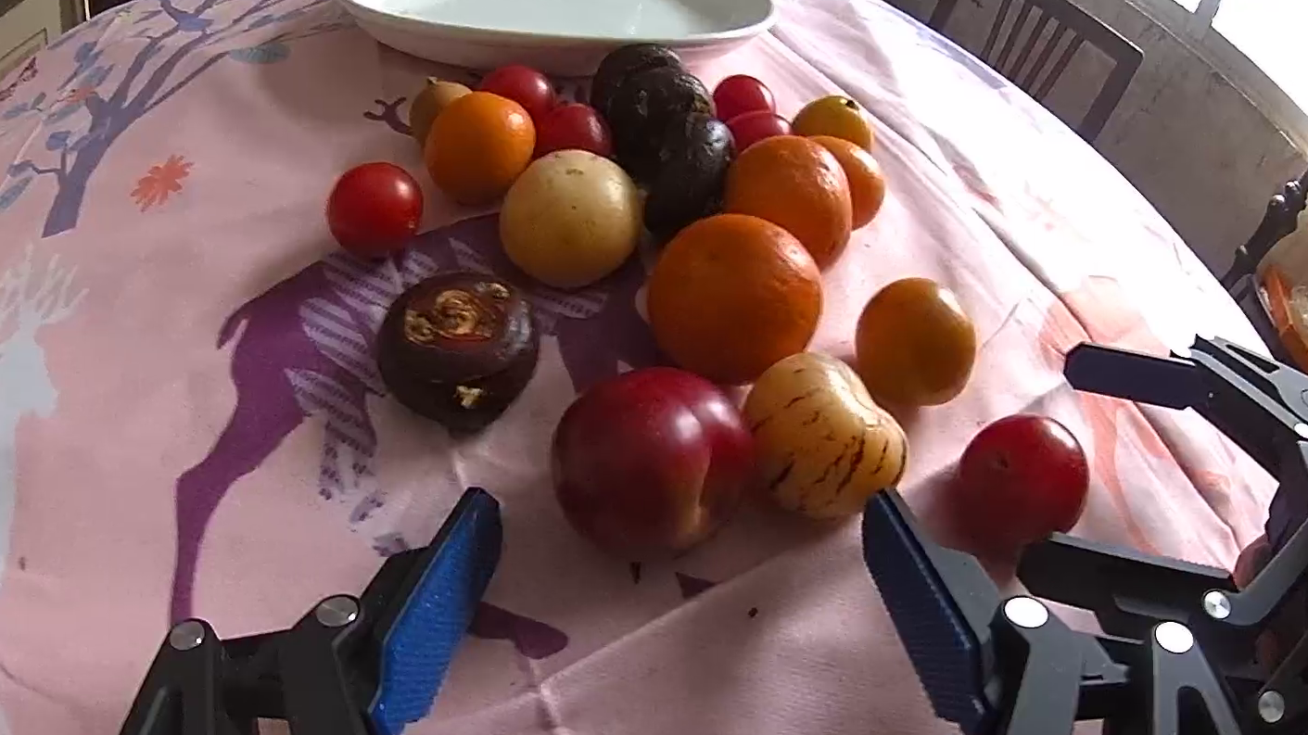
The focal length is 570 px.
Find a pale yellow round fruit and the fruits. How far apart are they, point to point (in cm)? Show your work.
Pale yellow round fruit: pixel (569, 217), depth ≈ 14.9 cm
Fruits: pixel (688, 259), depth ≈ 14.4 cm
Gap in the image plane ≈ 3.4 cm
Depth gap = 14.9 − 14.4 = 0.5 cm
Straight-line distance = √(gap in the image plane² + depth gap²) = √(3.4² + 0.5²) = 3.4 cm
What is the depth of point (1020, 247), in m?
0.243
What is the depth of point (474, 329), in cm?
12.9
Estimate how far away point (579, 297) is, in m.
0.166
